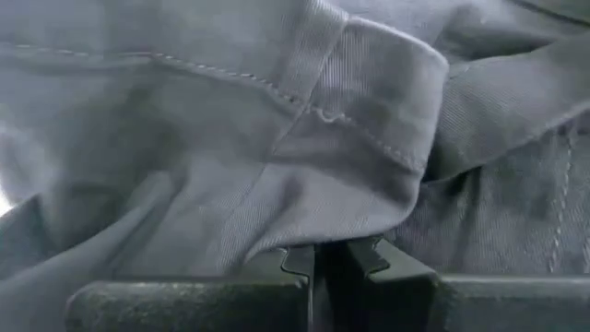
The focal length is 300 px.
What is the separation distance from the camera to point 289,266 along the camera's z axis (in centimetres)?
6.0

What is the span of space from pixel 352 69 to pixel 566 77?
0.261 ft

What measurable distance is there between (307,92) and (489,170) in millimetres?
74

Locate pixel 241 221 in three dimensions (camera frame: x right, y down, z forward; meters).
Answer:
(-0.015, 0.016, 0.085)

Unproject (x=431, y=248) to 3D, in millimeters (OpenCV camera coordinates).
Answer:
(46, 27, 99)

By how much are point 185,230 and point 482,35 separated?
13.4cm

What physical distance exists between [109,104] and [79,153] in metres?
0.02

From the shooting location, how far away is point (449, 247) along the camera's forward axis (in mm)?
99

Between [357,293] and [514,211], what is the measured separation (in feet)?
0.24

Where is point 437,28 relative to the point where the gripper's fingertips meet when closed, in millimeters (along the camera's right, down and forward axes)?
(48, -75, 12)

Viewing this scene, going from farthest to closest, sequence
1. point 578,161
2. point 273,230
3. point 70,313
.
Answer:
point 578,161, point 273,230, point 70,313

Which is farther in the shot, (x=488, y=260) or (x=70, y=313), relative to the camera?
(x=488, y=260)

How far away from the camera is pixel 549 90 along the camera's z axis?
102mm

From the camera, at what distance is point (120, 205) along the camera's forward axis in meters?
0.10

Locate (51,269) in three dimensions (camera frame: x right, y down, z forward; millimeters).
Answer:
(-65, 28, 80)

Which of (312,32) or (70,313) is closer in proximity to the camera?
(70,313)

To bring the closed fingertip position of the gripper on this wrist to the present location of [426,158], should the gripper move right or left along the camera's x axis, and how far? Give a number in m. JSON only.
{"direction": "right", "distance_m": 0.028}

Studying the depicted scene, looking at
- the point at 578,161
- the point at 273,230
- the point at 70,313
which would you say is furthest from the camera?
the point at 578,161

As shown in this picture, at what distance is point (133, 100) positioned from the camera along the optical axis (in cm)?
10.1

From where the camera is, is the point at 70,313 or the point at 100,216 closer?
the point at 70,313

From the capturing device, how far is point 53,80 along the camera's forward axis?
0.10m

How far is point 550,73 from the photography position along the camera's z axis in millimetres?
106

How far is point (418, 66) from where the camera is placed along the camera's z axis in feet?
0.28

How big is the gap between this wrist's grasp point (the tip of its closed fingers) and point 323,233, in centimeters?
3.4

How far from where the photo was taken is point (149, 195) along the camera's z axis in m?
0.09

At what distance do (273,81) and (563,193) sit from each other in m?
0.11
